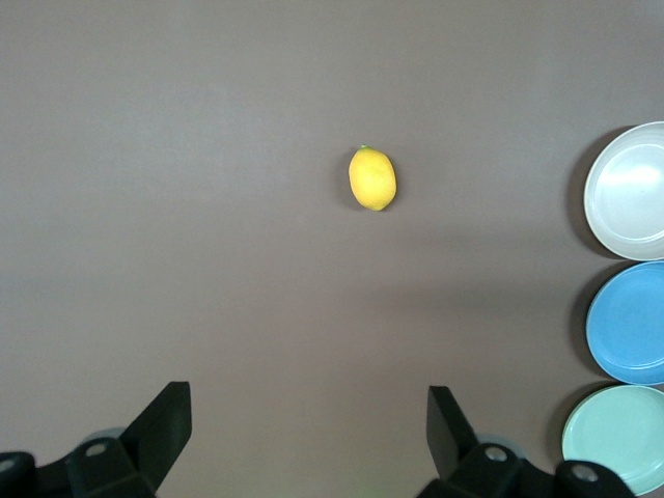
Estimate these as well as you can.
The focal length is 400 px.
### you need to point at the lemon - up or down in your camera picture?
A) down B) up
B

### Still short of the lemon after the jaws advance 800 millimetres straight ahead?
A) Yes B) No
B

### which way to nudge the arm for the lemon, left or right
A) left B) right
B

